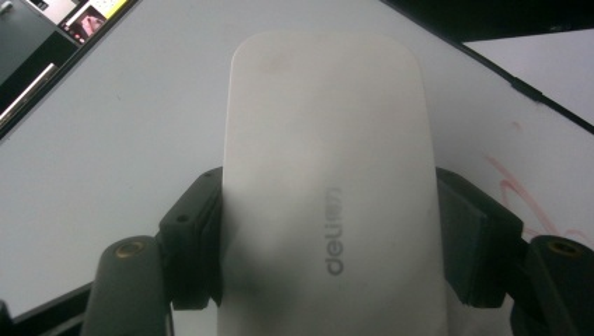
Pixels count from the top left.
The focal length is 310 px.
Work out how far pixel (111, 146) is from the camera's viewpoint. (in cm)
11.8 centimeters.

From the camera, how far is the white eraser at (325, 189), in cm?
8.0 centimeters.

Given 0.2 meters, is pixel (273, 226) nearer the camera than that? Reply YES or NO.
YES.

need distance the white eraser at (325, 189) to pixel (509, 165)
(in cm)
8.2 centimeters.

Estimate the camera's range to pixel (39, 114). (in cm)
11.6 centimeters.

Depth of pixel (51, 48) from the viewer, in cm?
123.8 centimeters.

